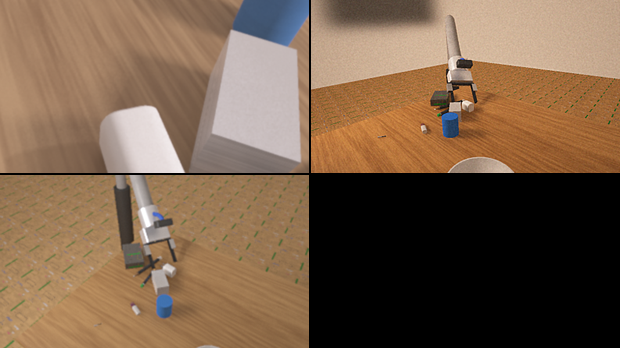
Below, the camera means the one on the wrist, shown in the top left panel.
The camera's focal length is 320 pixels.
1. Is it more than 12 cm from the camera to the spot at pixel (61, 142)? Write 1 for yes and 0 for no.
1
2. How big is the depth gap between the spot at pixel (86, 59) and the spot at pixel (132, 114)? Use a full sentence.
Relative to the spot at pixel (132, 114), the spot at pixel (86, 59) is further back by 6.2 cm.
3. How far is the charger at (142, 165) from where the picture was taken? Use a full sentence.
The charger at (142, 165) sits 12.4 cm from the camera.
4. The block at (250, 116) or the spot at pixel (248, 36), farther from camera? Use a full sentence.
Between the block at (250, 116) and the spot at pixel (248, 36), the more distant from the lens is the spot at pixel (248, 36).
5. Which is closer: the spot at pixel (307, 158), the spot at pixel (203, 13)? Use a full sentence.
Comparing how far the spot at pixel (307, 158) and the spot at pixel (203, 13) are from the camera, the nearer is the spot at pixel (307, 158).
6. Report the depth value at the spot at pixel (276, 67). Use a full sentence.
Along the camera's viewing axis, the spot at pixel (276, 67) is 16.7 cm out.
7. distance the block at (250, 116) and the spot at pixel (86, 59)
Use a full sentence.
Between the block at (250, 116) and the spot at pixel (86, 59), the distance is 10.9 cm.
